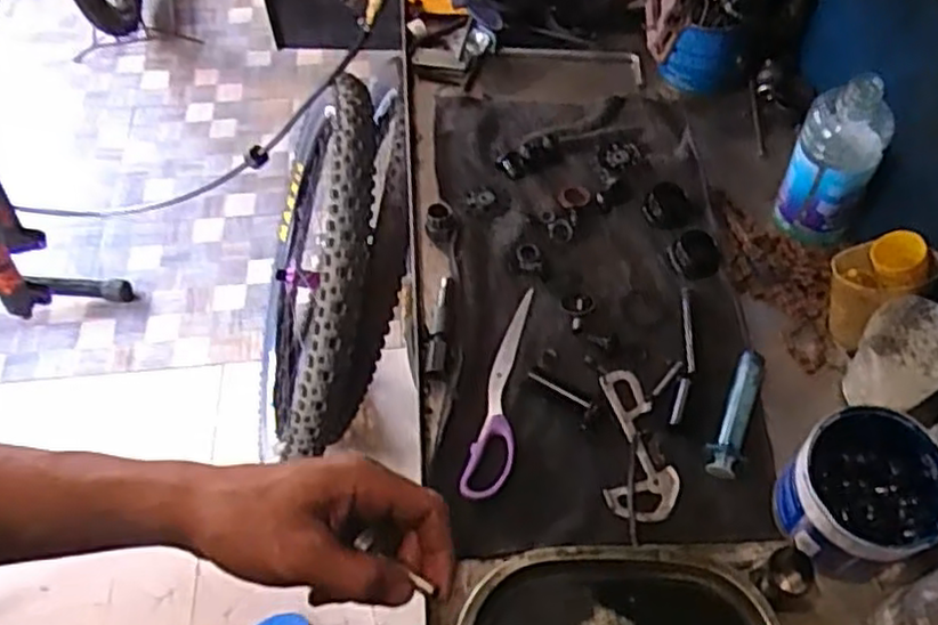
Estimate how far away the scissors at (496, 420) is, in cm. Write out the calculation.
Opposite edges: (534, 290), (472, 501)
Physical size across the line of sight ≈ 18.0 cm
Size in pixels = √((534 − 472)² + (501 − 290)²) = 220 px
Focal length ≈ 780 px
Depth = focal length × physical size ÷ size in pixels = 780 × 18.0 ÷ 220 = 63.8 cm
